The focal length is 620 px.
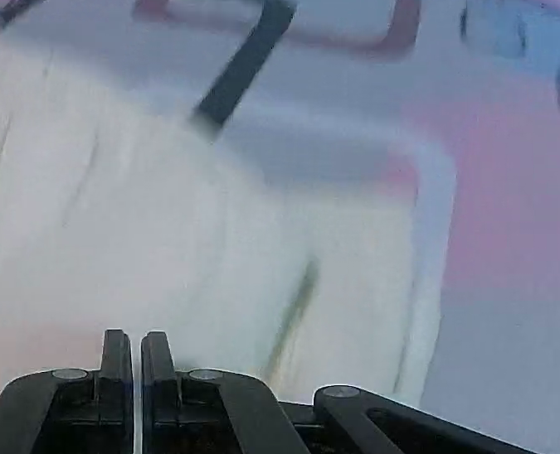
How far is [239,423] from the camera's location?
0.268ft

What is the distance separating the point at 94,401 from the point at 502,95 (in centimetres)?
39.5

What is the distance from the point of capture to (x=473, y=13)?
508mm

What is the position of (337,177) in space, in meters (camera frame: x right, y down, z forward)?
(0.032, -0.027, 0.342)

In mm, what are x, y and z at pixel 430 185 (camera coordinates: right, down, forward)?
(86, -23, 345)

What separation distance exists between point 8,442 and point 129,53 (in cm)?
38.6

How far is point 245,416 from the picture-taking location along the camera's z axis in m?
0.084

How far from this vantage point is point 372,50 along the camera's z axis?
1.467 feet

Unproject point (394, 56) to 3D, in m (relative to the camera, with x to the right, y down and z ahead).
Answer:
(0.088, -0.124, 0.445)

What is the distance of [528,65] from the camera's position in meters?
0.453

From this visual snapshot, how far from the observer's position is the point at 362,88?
412 millimetres

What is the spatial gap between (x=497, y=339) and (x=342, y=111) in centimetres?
18.0

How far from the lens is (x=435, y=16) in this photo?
49.8 cm

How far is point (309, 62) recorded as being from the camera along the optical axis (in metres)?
0.430

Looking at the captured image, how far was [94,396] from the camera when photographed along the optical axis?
0.313ft

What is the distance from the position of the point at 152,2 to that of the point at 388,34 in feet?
0.630
